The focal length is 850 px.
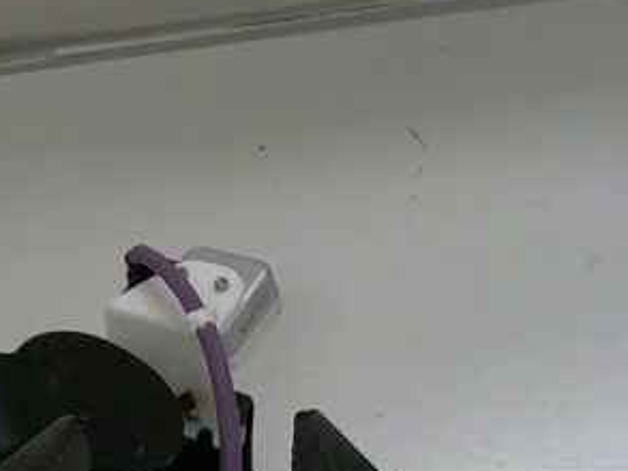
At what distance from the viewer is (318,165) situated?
1.943ft

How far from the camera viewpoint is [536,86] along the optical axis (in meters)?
0.602

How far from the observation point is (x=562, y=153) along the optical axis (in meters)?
0.563

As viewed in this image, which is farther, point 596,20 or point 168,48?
point 168,48

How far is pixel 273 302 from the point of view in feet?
1.170

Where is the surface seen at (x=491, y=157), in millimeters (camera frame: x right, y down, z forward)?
(113, -49, 570)

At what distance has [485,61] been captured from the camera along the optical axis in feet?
2.050

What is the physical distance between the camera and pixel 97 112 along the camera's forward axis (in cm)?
66.7

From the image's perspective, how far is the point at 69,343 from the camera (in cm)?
25.1

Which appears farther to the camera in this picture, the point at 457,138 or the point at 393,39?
the point at 393,39

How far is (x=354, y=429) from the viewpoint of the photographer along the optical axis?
0.469m

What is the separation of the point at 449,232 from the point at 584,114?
0.410ft

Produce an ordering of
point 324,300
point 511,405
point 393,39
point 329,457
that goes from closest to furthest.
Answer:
point 329,457 → point 511,405 → point 324,300 → point 393,39

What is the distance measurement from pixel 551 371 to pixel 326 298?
0.137m

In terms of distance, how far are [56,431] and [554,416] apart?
1.236 feet

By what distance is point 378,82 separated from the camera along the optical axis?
63.0 centimetres

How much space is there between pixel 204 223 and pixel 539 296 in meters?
0.221

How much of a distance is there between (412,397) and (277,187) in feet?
0.604

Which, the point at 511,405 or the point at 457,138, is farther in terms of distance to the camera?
the point at 457,138

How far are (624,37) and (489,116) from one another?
0.111 metres

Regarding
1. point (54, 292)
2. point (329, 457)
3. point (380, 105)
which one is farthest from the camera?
point (380, 105)

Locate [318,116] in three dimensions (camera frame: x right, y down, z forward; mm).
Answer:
(1, -84, 621)

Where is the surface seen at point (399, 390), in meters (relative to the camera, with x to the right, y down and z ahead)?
(0.048, 0.088, 0.479)
